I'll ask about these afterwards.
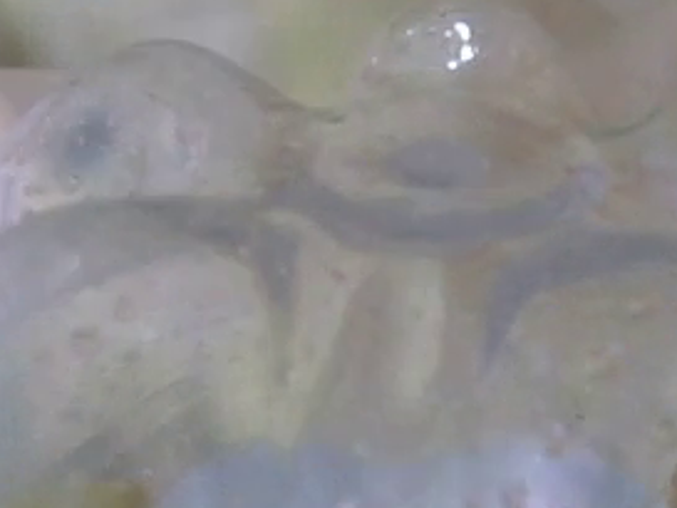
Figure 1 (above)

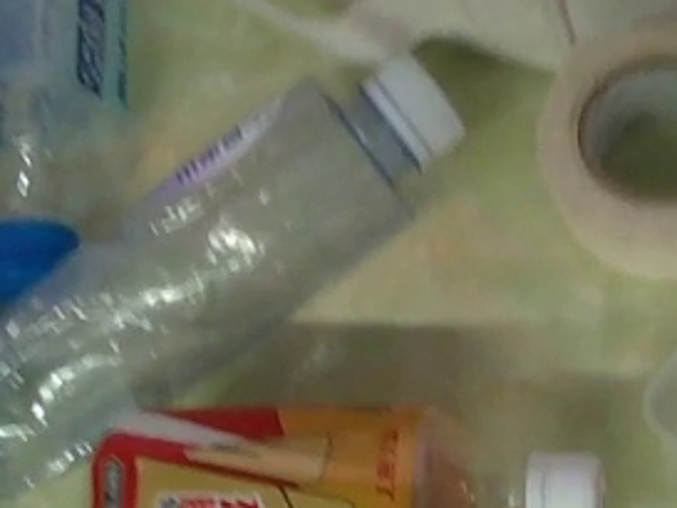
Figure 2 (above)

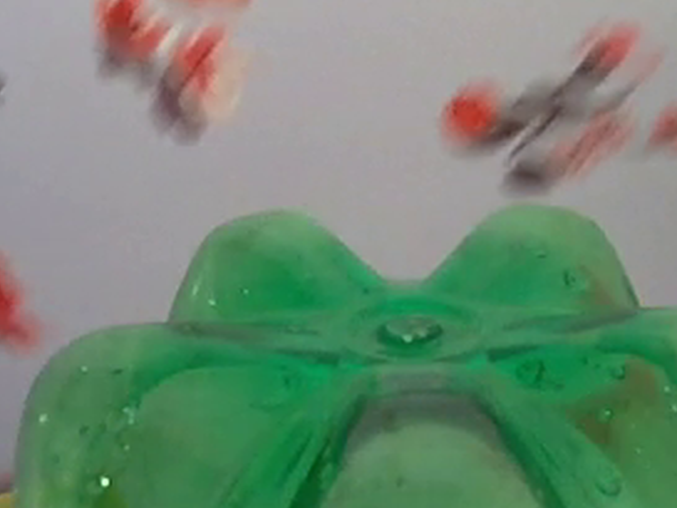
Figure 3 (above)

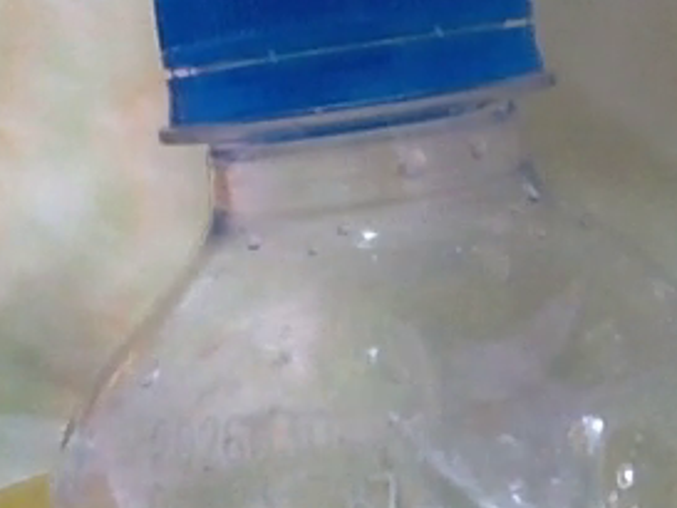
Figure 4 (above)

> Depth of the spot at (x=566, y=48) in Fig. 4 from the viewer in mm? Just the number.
120
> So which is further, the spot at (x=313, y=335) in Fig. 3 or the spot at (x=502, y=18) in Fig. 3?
spot at (x=502, y=18) in Fig. 3
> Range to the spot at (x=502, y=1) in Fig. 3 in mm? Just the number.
419
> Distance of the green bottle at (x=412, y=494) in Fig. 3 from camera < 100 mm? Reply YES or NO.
YES
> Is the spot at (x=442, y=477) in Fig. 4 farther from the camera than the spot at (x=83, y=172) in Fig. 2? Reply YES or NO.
NO
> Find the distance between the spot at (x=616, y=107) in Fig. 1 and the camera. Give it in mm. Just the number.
183
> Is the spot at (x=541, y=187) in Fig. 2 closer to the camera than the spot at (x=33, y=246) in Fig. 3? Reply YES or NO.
YES
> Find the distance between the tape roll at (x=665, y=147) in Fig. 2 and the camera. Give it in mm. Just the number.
284
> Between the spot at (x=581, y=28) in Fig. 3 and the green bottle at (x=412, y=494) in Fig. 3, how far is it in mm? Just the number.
382
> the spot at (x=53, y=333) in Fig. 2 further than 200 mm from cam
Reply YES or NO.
YES
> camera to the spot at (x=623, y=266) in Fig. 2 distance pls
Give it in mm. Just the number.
275
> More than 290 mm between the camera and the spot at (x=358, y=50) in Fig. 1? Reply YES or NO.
NO
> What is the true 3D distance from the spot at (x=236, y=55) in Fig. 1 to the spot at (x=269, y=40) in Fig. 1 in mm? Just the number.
10
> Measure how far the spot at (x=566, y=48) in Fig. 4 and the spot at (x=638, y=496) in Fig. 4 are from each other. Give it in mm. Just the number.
68
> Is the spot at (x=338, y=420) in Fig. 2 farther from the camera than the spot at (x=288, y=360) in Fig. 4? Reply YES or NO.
YES
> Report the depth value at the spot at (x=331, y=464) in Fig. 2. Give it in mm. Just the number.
243
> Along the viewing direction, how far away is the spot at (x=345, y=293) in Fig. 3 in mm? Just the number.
88
